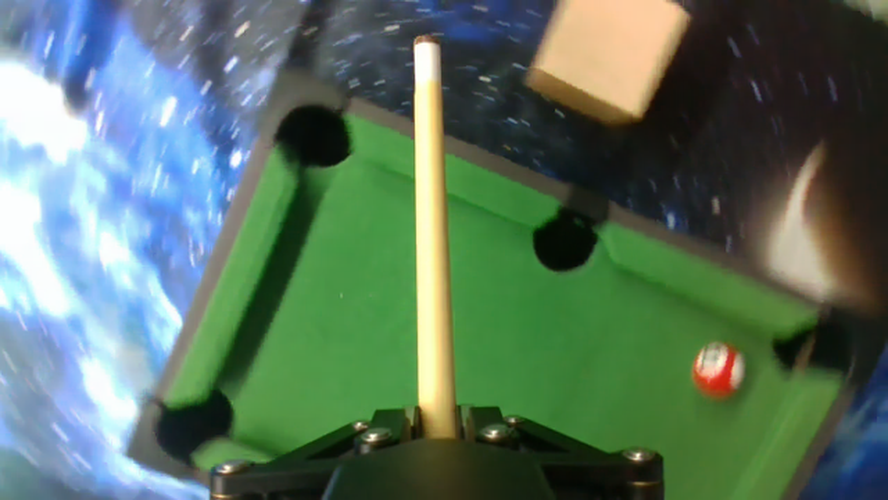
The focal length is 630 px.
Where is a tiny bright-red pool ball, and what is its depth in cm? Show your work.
Pixel: (719, 365)
Edges: (706, 395), (730, 346)
Size in the image = √((730 − 706)² + (395 − 346)²) = 55 px
Actual size ≈ 3.1 cm
Depth = focal length × actual size ÷ size in the image = 630 × 3.1 ÷ 55 = 35.5 cm
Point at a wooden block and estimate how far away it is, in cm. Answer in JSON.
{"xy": [608, 46], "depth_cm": 34.0}
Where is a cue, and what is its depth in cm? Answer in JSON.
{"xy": [436, 382], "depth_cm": 16.7}
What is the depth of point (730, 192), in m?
0.403
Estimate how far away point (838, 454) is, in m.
0.427
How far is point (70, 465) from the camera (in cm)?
38.7
